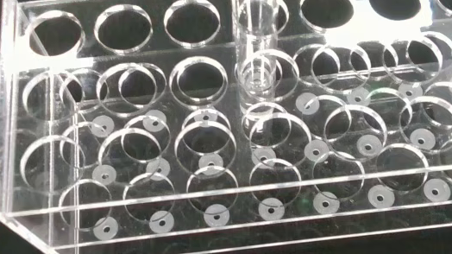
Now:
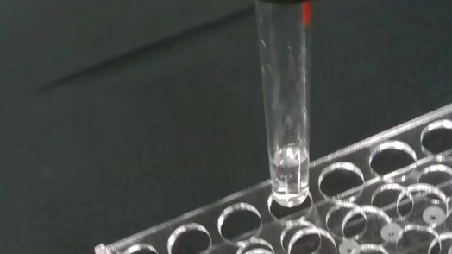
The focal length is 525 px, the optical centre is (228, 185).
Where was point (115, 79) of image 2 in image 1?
out of view
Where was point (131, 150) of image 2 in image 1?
out of view
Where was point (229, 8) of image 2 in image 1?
out of view
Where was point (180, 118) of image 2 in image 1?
out of view
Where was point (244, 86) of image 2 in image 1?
out of view
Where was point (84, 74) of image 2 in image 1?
out of view
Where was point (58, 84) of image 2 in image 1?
out of view
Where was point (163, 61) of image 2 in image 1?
out of view
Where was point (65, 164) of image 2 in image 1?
out of view
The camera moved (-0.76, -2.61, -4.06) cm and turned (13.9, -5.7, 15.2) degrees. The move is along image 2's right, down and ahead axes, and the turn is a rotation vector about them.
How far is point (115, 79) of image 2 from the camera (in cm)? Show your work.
Same point in image 1: out of view, so can't triangulate
Depth ≈ 41.7 cm
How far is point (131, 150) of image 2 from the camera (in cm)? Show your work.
Same point in image 1: out of view, so can't triangulate
Depth ≈ 37.0 cm
